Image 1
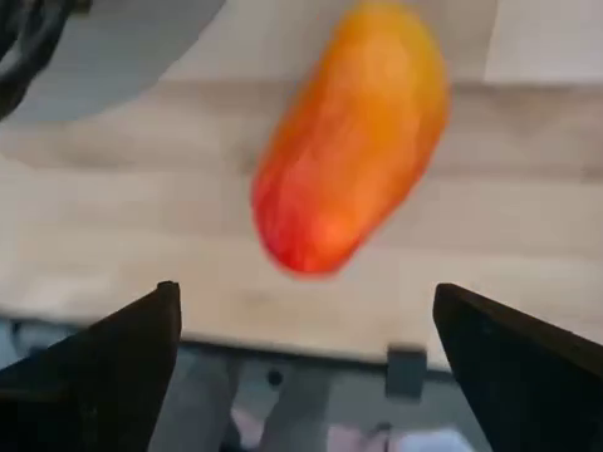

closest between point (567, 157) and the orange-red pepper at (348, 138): The orange-red pepper at (348, 138)
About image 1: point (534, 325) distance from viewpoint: 81 millimeters
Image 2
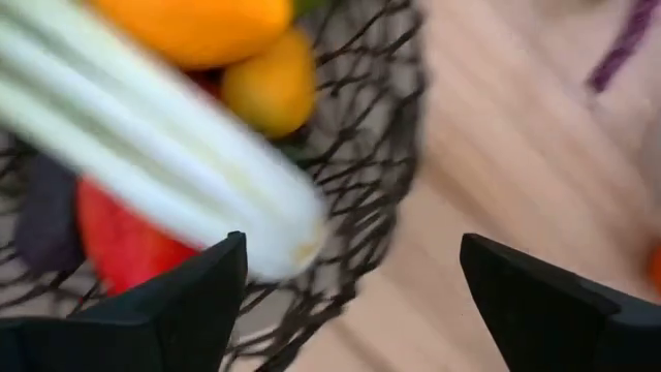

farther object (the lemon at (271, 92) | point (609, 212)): Point (609, 212)
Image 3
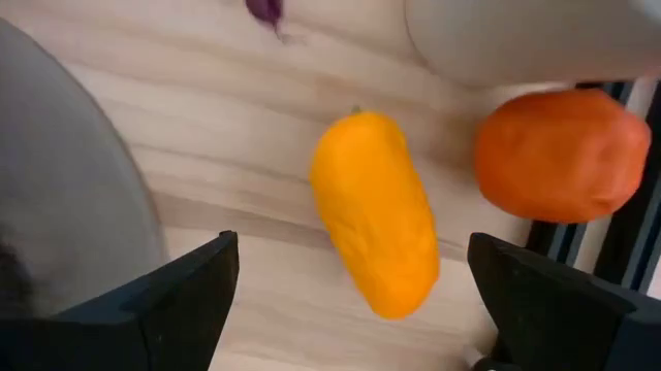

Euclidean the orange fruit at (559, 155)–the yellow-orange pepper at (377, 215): 87 millimeters
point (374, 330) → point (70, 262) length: 192 millimeters
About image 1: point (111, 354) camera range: 66 millimeters
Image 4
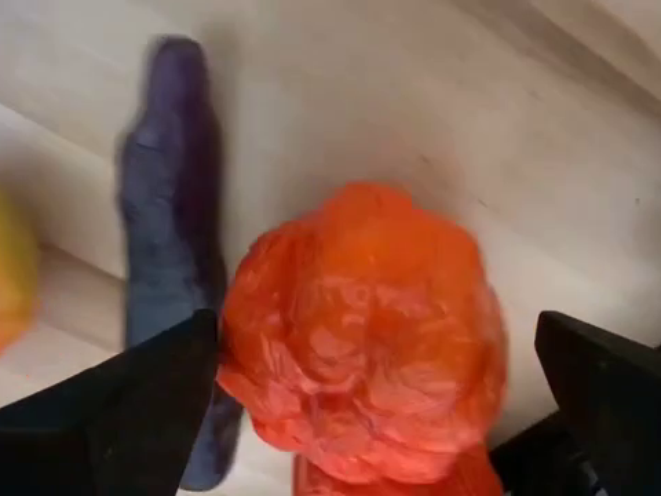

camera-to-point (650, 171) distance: 108 millimeters
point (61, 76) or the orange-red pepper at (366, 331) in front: The orange-red pepper at (366, 331)
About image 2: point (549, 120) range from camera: 261 millimeters
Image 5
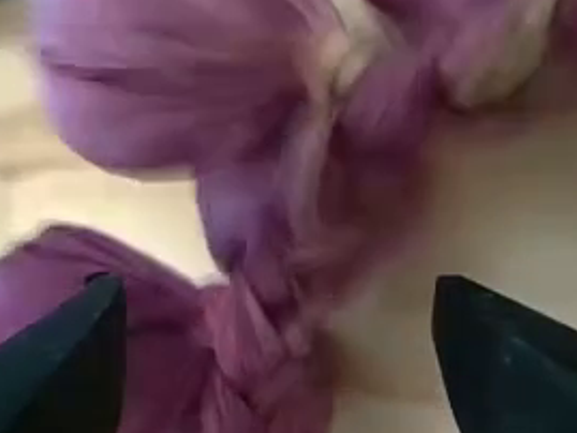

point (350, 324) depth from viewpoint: 181 millimeters
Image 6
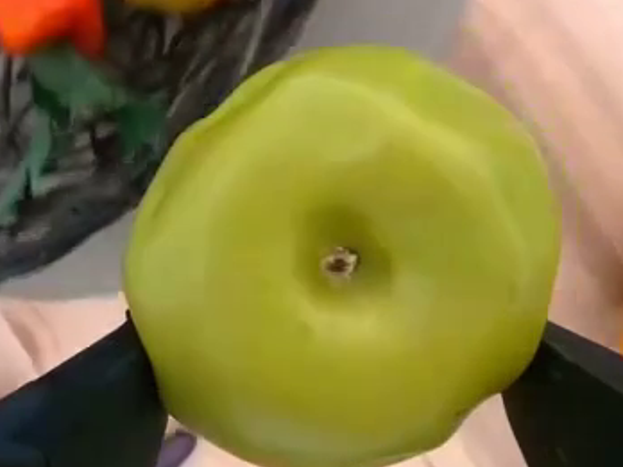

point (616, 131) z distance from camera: 218 millimeters
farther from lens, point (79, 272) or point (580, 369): Point (79, 272)
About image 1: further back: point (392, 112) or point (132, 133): Point (132, 133)
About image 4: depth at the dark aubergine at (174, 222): 119 millimeters
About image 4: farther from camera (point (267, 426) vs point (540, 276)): Point (540, 276)
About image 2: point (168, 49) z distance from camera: 160 millimeters
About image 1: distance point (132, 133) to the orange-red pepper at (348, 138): 133 millimeters
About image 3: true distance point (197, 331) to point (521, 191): 157 millimeters
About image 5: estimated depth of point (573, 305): 147 millimeters
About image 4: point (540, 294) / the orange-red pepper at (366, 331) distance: 71 millimeters
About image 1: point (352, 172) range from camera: 142 millimeters
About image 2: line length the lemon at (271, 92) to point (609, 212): 277 millimeters
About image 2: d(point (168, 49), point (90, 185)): 76 millimeters
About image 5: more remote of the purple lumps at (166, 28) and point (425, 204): Point (425, 204)
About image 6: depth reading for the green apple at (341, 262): 84 millimeters
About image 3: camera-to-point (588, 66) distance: 113 millimeters
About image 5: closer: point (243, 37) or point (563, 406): Point (563, 406)
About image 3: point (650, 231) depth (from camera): 204 millimeters
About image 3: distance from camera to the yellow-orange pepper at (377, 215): 159 millimeters
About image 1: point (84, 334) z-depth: 72 millimeters
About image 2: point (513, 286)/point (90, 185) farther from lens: Point (90, 185)
